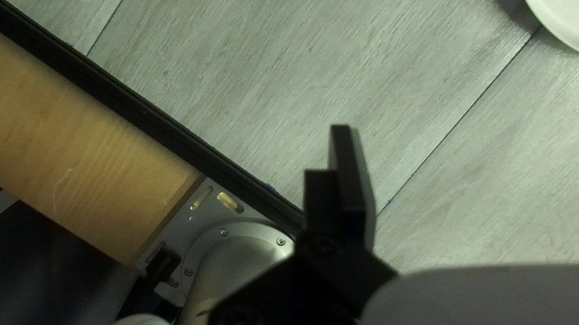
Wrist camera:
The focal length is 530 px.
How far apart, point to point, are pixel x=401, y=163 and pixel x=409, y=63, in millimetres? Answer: 94mm
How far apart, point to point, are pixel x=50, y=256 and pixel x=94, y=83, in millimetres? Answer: 299mm
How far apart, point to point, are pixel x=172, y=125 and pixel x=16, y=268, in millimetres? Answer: 296mm
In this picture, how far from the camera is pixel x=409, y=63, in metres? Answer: 0.472m
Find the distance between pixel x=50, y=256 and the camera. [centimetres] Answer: 64.3cm
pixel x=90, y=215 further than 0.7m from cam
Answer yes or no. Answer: no
